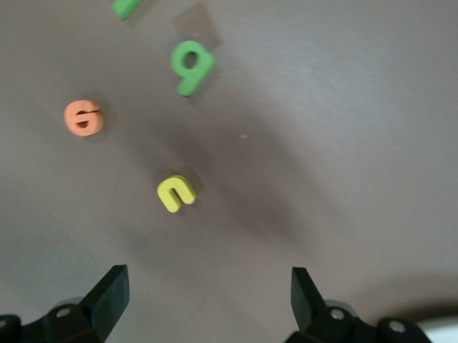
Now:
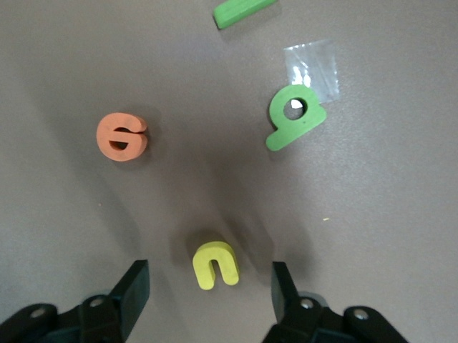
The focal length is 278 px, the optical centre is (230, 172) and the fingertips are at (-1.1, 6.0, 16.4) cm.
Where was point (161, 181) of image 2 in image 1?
[120, 143]
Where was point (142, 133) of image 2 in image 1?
[97, 112]
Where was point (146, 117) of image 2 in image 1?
[96, 99]
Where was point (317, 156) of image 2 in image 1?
[222, 91]
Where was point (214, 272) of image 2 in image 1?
[176, 197]
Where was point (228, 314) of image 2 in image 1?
[197, 227]
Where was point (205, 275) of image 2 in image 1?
[170, 201]
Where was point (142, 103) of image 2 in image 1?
[90, 89]
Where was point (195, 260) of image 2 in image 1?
[159, 192]
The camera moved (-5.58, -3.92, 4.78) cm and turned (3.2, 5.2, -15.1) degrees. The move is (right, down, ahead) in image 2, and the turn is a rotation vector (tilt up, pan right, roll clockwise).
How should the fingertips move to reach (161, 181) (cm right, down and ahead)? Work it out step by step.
Match in image 1: (120, 143)
Lens distortion: small
Corrected for the turn = (120, 143) rotated by (-3.2, -5.2, 15.1) degrees = (101, 126)
Disparity in x = 101 - 161 = -60 px
Pixels from centre = 101 - 230 = -129 px
Depth = (focal length × move right - pixels from centre × move ahead) / disparity = (278 × (-5.58) - (-129) × 4.78) / (-60) = (-1551.24 - (-616.62)) / (-60) = -934.62 / (-60) = 15.6 cm
Right of the camera = (x - centre x) × depth / focal length = (161 - 230) × 15.6 / 278 = -3.9 cm
Down from the camera = (y - centre y) × depth / focal length = (181 - 172) × 15.6 / 278 = 0.5 cm
Offset = (right, down, depth) - fingertips = (-3.9, 0.5, 15.6) - (-1.1, 6.0, 16.4) = (-2.8, -5.5, -0.8) cm
Between the fingers? no
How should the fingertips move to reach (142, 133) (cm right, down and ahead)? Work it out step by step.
Match in image 1: (97, 112)
Lens distortion: small
Corrected for the turn = (97, 112) rotated by (-3.2, -5.2, 15.1) degrees = (86, 89)
Disparity in x = 86 - 142 = -56 px
Pixels from centre = 86 - 230 = -144 px
Depth = (focal length × move right - pixels from centre × move ahead) / disparity = (278 × (-5.58) - (-144) × 4.78) / (-56) = (-1551.24 - (-688.32)) / (-56) = -862.92 / (-56) = 15.4 cm
Right of the camera = (x - centre x) × depth / focal length = (142 - 230) × 15.4 / 278 = -4.9 cm
Down from the camera = (y - centre y) × depth / focal length = (133 - 172) × 15.4 / 278 = -2.2 cm
Offset = (right, down, depth) - fingertips = (-4.9, -2.2, 15.4) - (-1.1, 6.0, 16.4) = (-3.8, -8.2, -1.0) cm
Between the fingers? no
